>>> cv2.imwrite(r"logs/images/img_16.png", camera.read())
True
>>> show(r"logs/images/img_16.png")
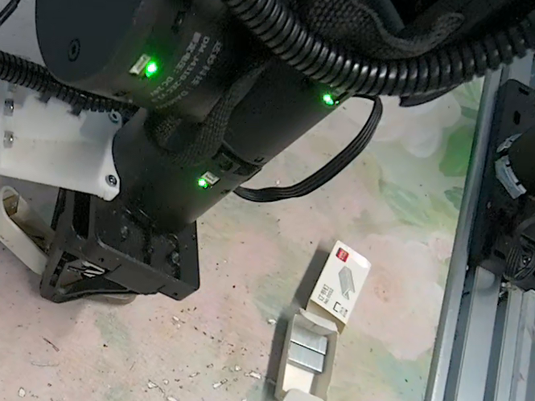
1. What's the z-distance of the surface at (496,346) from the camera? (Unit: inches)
18.2 inches.
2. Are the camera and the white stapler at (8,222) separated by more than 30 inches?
No.
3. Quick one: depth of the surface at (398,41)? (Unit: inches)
7.1 inches.
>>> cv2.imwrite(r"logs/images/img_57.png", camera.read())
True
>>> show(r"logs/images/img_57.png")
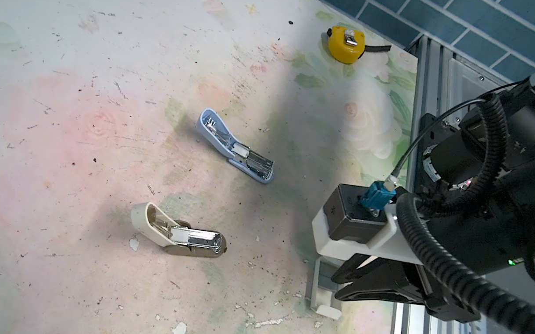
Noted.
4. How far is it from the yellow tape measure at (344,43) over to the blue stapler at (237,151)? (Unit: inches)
11.5 inches.
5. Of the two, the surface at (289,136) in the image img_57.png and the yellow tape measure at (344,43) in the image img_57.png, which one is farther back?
The yellow tape measure at (344,43) in the image img_57.png.
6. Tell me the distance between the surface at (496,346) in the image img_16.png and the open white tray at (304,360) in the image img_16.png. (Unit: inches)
6.5 inches.
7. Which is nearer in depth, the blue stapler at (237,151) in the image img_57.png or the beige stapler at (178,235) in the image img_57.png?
The beige stapler.
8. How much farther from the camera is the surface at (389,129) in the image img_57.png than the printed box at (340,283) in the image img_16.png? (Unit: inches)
4.4 inches.
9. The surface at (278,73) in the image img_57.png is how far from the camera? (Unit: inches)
19.2 inches.
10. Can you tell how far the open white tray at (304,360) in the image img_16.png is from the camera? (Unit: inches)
14.8 inches.
